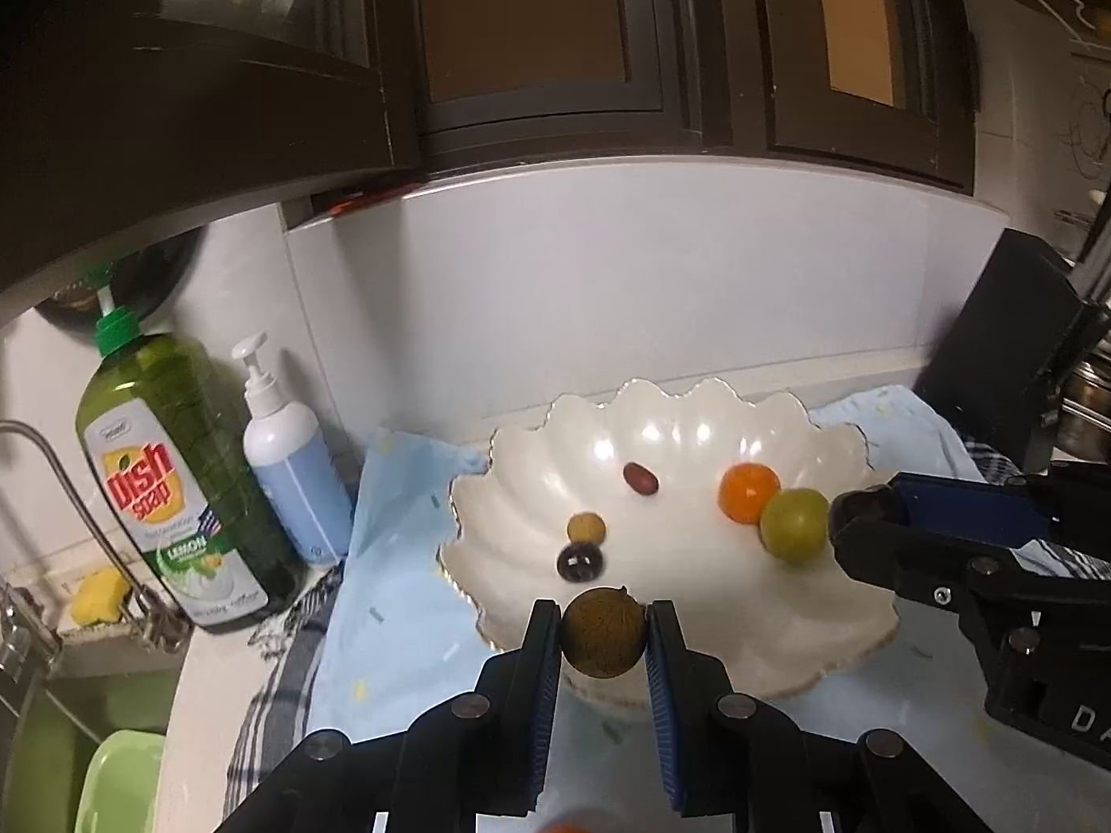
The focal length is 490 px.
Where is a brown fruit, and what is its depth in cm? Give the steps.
Position in the image: (601, 629)
Edges: (602, 587), (602, 678)
Size in the image = 678 - 587 = 91 px
Physical size: about 2.2 cm
Distance = focal length * physical size / size in the image = 490 * 2.2 / 91 = 11.8 cm
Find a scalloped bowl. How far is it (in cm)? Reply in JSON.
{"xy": [782, 625], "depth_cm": 26.2}
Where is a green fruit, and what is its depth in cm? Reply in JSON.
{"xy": [791, 525], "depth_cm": 28.1}
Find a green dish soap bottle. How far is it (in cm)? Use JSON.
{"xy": [234, 546], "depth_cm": 26.0}
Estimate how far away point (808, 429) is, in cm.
33.8
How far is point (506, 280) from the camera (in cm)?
32.3
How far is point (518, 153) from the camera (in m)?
0.353
